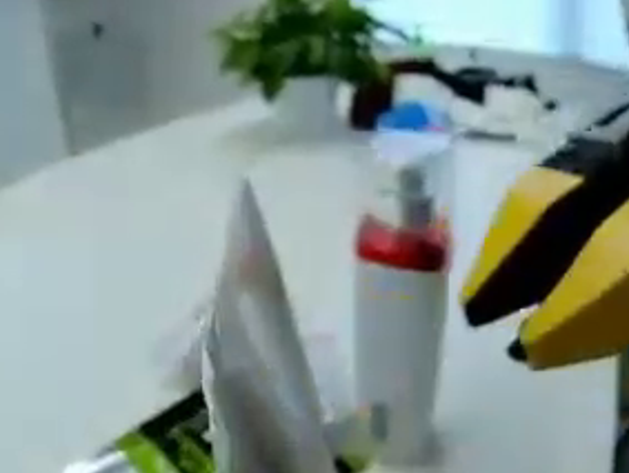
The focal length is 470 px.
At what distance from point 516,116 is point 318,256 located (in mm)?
814

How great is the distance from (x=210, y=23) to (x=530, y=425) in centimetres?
264.0

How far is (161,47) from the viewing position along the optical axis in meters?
2.595

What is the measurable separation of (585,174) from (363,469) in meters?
0.192

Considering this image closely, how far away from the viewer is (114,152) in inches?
42.12

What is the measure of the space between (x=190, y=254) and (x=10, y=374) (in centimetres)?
22.6

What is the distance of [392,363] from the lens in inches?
7.87

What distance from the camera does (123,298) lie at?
0.411 m

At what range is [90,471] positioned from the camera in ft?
0.734

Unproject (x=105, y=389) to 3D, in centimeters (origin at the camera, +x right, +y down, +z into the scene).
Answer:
(-14.7, 10.4, 29.5)

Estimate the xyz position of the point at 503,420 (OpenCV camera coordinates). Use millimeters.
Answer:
(116, 106, 253)

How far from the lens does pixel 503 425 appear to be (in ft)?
0.818

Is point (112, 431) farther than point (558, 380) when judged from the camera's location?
No

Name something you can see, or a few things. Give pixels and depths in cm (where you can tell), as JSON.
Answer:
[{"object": "clear bottle", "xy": [398, 309]}, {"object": "potted plant", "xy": [303, 36], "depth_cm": 89.7}, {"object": "white squeeze tube", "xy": [270, 418], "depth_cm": 7.1}]

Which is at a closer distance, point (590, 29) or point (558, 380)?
point (558, 380)

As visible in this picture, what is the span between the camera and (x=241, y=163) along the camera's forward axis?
0.815m

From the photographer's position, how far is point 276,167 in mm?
768

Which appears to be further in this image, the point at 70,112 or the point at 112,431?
the point at 70,112
